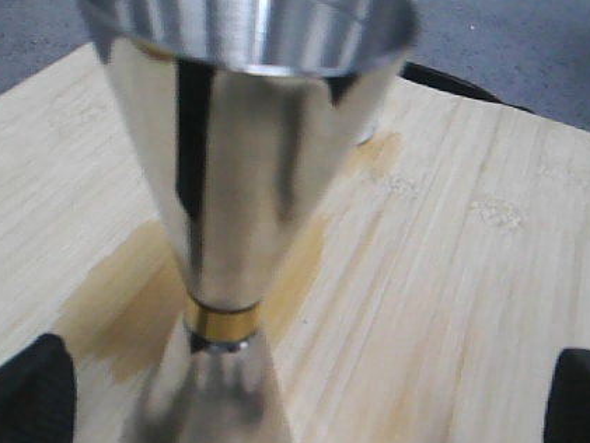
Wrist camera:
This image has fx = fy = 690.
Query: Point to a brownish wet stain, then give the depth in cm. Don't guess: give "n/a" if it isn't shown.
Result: (126, 299), 20 cm
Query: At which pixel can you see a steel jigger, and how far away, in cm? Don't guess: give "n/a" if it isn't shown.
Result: (237, 239), 10 cm
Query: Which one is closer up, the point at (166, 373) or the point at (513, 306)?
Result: point at (166, 373)
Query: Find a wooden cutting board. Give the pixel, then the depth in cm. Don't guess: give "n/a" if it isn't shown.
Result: (541, 293), 23 cm
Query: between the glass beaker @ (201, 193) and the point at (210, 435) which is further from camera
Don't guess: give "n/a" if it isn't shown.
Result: n/a
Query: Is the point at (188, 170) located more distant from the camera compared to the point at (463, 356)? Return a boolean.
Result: False
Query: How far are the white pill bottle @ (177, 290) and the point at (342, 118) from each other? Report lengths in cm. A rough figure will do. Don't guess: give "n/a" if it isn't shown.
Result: n/a
